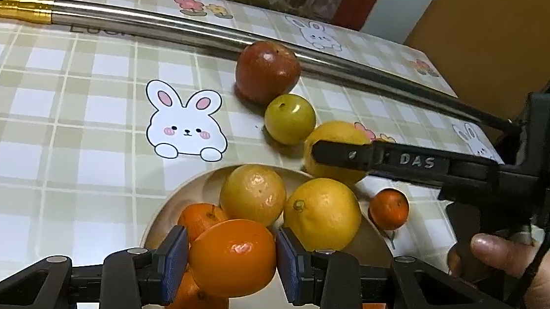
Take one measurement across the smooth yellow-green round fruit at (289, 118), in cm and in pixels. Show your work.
Real span ~ 4.7 cm
Edges: (271, 137), (307, 101)
Span in the image = sqrt((307 - 271)**2 + (137 - 101)**2) = 51 px
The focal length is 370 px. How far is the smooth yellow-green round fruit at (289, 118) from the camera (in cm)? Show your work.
Depth = focal length * real span / span in the image = 370 * 4.7 / 51 = 34.1 cm
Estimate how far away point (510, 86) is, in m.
0.591
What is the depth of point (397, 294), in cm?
8.0
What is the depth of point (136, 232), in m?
0.241
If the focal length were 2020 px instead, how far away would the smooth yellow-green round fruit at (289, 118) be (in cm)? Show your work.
Depth = focal length * real span / span in the image = 2020 * 4.7 / 51 = 186.2 cm
